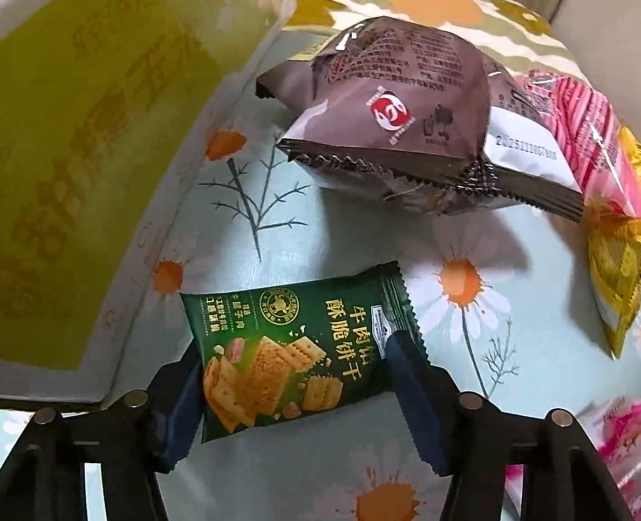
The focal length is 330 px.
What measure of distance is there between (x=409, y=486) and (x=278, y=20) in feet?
0.835

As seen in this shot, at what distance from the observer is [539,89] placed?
125mm

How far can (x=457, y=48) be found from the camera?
83 mm

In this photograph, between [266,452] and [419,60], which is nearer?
[419,60]

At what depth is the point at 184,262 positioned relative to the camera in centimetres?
12.8

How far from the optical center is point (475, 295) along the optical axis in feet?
0.443

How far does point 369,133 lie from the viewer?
0.252 ft

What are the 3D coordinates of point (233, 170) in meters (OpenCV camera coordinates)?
(-0.040, -0.042, 0.147)

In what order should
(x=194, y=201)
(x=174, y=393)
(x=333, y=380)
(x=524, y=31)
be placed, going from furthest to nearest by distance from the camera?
(x=524, y=31) → (x=194, y=201) → (x=333, y=380) → (x=174, y=393)

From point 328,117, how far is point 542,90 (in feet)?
0.432

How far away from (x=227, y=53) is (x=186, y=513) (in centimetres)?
18.6

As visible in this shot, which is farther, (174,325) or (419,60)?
(174,325)

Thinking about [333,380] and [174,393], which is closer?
[174,393]

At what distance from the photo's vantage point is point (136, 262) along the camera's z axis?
105 mm

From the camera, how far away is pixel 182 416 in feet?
0.242

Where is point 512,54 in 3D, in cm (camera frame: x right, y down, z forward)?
(43.4, -45.0, 54.5)

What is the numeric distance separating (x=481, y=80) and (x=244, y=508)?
0.547 feet

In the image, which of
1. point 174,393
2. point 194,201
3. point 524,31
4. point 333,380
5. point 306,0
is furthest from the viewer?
point 524,31

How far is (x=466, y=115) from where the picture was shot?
3.30 inches

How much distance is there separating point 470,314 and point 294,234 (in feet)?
0.271

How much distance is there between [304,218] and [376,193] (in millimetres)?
39

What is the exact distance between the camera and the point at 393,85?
7.6cm

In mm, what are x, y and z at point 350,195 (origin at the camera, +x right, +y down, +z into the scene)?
(14, -29, 147)
